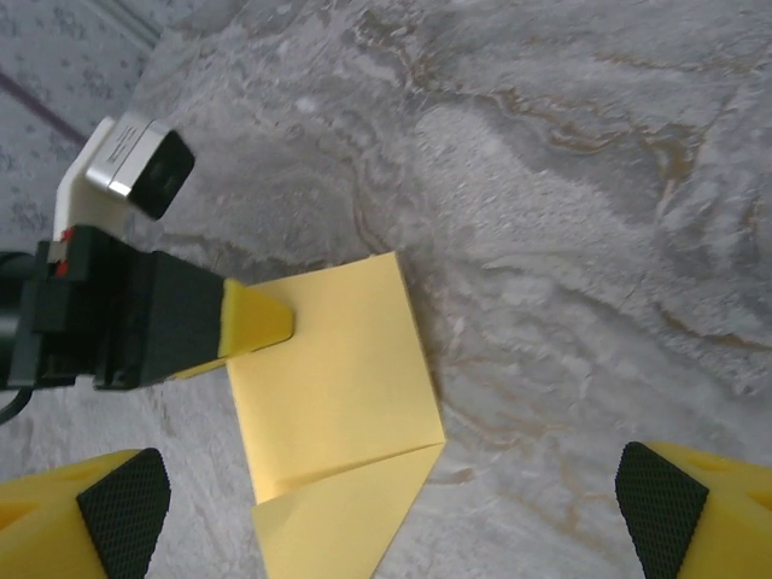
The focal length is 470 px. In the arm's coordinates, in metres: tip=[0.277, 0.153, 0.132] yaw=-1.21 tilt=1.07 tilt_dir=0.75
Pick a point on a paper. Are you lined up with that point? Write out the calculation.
Paper: at (339, 386)
Where the gripper would land, going straight down: (571, 502)
Gap right in the picture ≈ -0.093 m
Gap up in the picture ≈ 0.056 m
Picture right, in the arm's axes = (cos(yaw), sin(yaw)) = (cos(-1.21), sin(-1.21)) = (0.353, -0.936)
Picture up, in the arm's axes = (-sin(yaw), cos(yaw)) = (0.936, 0.353)
Move = gap right × picture right + gap up × picture up = -0.093 × (0.353, -0.936) + 0.056 × (0.936, 0.353) = (0.020, 0.107) m
Goal = tip + move = (0.277, 0.153) + (0.020, 0.107) = (0.297, 0.260) m
Distance to move = √(0.020² + 0.107²) = 0.109 m
Lined up (within 0.02 m)? 0.109 ≥ 0.02, so no
